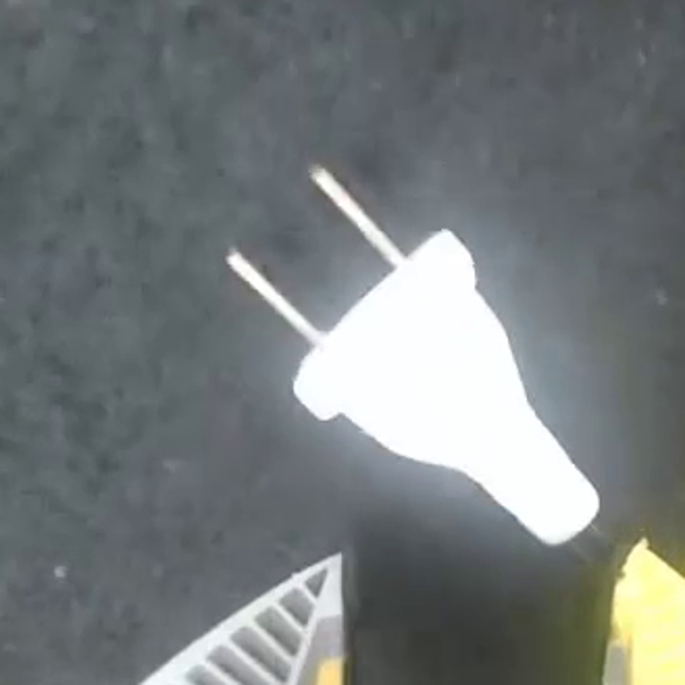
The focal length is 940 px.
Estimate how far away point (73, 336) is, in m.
0.118
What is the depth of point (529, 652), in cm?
13.5
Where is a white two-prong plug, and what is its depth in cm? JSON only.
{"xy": [432, 379], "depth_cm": 12.0}
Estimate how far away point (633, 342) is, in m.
0.119
